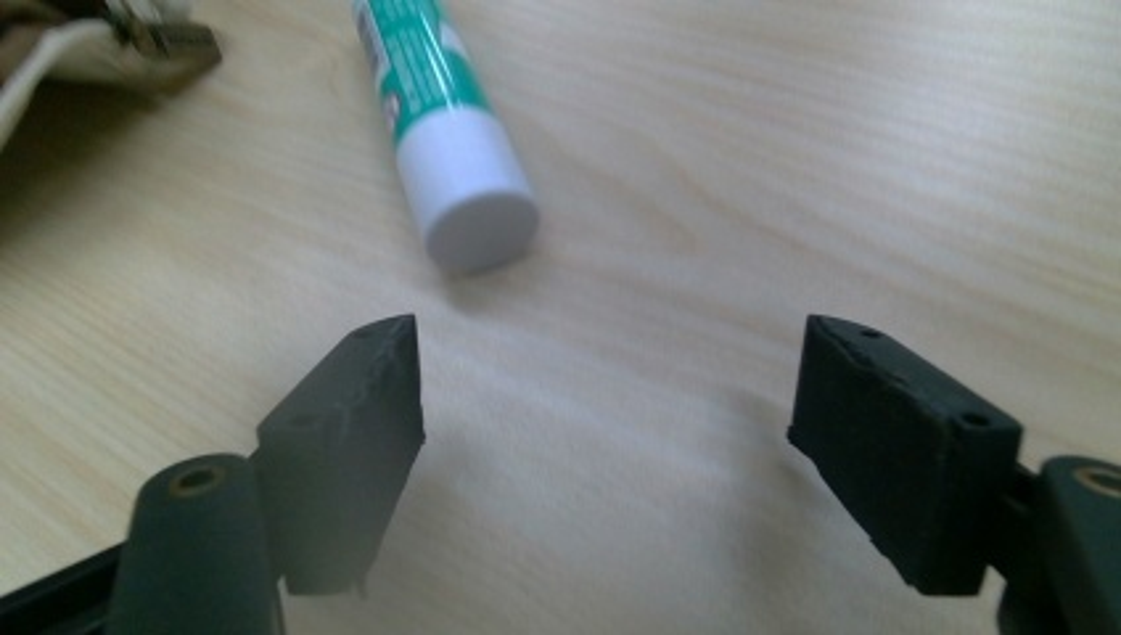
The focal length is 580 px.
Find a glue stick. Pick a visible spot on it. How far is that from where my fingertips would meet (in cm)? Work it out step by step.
Where the fingertips would meet: pixel (605, 350), depth ≈ 11.2 cm
Glue stick: pixel (469, 191), depth ≈ 11.4 cm
Ahead = object depth − fingertip depth = 11.4 − 11.2 = 0.2 cm
Right of the fingertips ≈ -2.7 cm
Down from the fingertips ≈ -3.1 cm
Total distance = √(ahead² + right² + down²) = √(0.2² + (-2.7)² + (-3.1)²) = 4.1 cm
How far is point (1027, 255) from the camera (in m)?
0.14
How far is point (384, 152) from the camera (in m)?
0.15
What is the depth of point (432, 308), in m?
0.13
